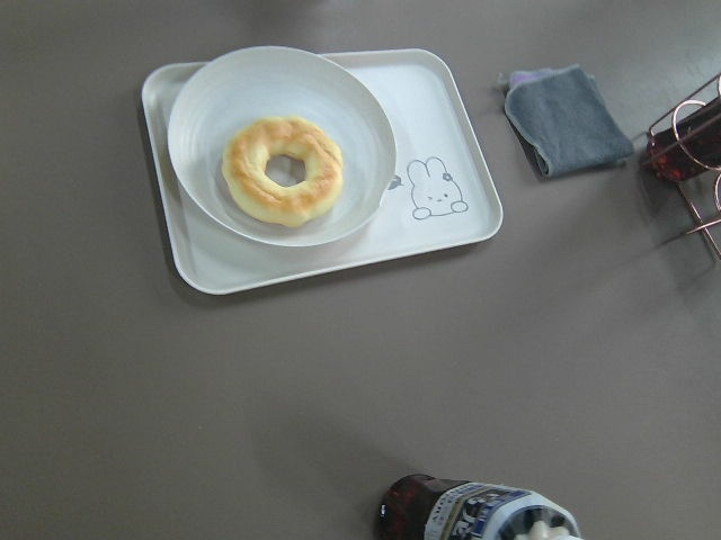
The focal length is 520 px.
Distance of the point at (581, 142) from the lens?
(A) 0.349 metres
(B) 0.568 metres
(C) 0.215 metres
B
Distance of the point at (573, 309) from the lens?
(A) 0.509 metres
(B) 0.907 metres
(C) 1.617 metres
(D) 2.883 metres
A
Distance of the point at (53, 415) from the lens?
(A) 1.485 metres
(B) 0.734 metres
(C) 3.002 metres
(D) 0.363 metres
D
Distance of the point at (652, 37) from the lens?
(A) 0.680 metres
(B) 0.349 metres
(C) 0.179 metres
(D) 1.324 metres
A
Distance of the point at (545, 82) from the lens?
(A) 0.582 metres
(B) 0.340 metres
A
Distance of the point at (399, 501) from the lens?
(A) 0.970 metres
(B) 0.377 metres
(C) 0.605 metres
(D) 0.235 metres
B
